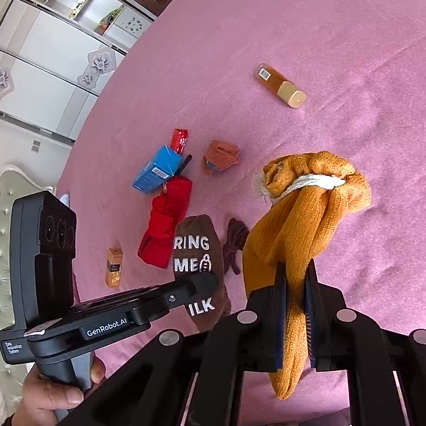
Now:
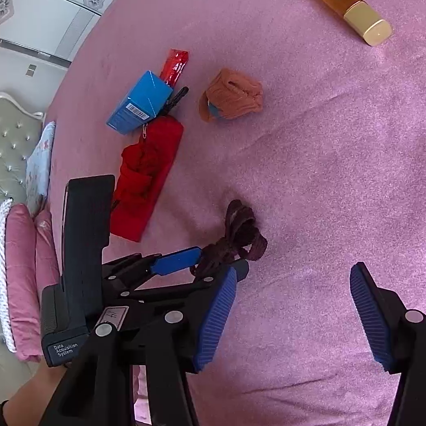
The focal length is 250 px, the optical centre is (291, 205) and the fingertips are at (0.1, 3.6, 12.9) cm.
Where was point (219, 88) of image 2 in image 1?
[212, 152]
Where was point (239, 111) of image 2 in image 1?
[226, 165]
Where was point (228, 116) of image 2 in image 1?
[220, 169]
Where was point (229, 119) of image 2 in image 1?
[221, 171]
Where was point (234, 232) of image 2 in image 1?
[234, 238]
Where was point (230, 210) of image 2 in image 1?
[230, 225]
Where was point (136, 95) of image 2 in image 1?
[158, 162]
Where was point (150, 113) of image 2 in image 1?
[170, 173]
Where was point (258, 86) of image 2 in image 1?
[236, 148]
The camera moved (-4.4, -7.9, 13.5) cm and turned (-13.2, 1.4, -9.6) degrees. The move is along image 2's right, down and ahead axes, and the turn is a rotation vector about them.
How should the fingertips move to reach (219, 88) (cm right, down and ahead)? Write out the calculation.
Same point in image 1: (212, 152)
Lens distortion: too large to triangulate
Depth: about 21.2 cm
Right of the camera: about -6.8 cm
Down from the camera: about -11.1 cm
From the fingertips = (right, down, depth) - fingertips = (-6.8, -11.1, 21.2) - (0.1, 3.6, 12.9) = (-6.9, -14.7, 8.3) cm
Is that point where the fingertips would close? no
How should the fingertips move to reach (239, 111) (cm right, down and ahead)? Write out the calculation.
Same point in image 1: (226, 165)
Lens distortion: too large to triangulate
Depth: about 23.1 cm
Right of the camera: about -5.2 cm
Down from the camera: about -9.3 cm
From the fingertips = (right, down, depth) - fingertips = (-5.2, -9.3, 23.1) - (0.1, 3.6, 12.9) = (-5.3, -12.9, 10.2) cm
Is that point where the fingertips would close? no
